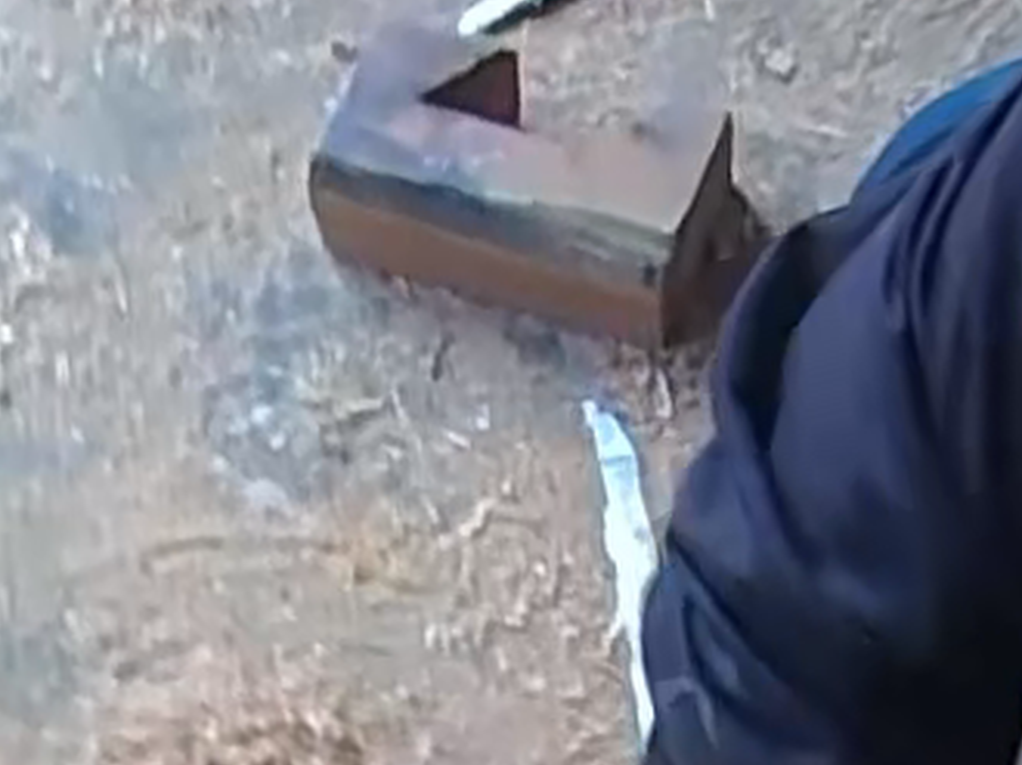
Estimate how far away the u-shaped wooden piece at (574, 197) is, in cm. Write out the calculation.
Edge pixels: (325, 127), (759, 251)
Physical size: about 21.3 cm
Size in the image = sqrt((759 - 325)^2 + (251 - 127)^2) = 451 px
Focal length: about 1730 px
Distance = focal length * physical size / size in the image = 1730 * 21.3 / 451 = 81.7 cm
